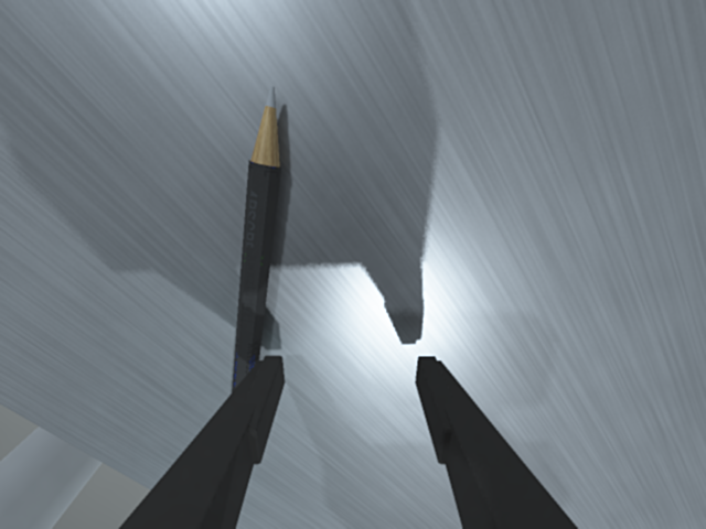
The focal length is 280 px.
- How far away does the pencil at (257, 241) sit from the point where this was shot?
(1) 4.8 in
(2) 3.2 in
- (2)
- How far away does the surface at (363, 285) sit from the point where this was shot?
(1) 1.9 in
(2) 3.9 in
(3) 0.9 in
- (2)
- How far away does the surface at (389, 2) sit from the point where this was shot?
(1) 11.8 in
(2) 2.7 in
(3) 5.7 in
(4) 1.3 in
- (2)
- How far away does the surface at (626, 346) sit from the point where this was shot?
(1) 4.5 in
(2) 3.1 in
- (1)
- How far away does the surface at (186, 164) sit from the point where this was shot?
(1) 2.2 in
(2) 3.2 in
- (2)
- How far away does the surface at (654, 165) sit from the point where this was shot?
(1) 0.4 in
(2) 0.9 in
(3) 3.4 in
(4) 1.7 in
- (3)
